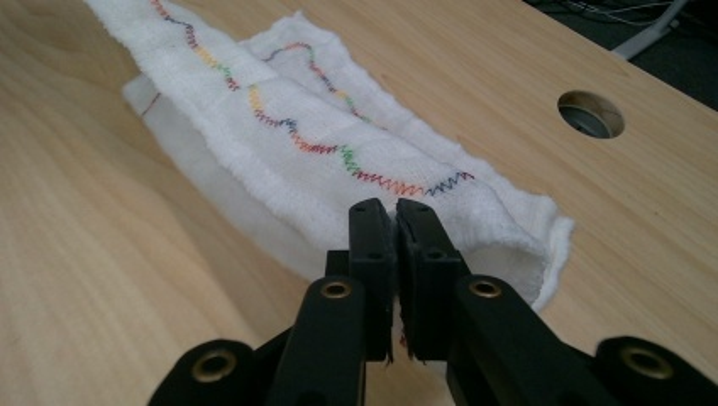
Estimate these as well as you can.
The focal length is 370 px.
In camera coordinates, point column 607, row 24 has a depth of 153cm.
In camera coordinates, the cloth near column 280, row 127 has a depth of 16cm.
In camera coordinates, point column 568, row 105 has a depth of 29cm.
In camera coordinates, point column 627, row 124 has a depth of 27cm.
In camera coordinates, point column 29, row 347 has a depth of 16cm.
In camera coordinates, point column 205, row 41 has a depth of 18cm.
